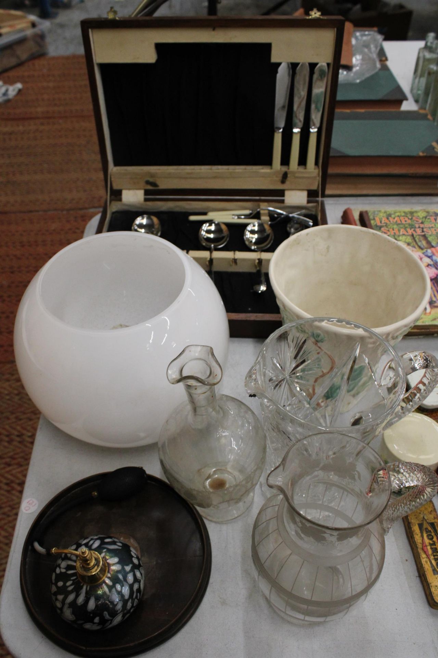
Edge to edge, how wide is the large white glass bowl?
About 0.25 meters.
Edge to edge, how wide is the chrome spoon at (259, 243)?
About 0.04 meters.
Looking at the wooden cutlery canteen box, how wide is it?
About 0.39 meters.
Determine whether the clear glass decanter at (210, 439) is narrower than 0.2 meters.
Yes.
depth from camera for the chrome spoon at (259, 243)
About 1.22 meters.
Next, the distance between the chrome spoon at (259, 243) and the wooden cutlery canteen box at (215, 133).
About 0.22 meters.
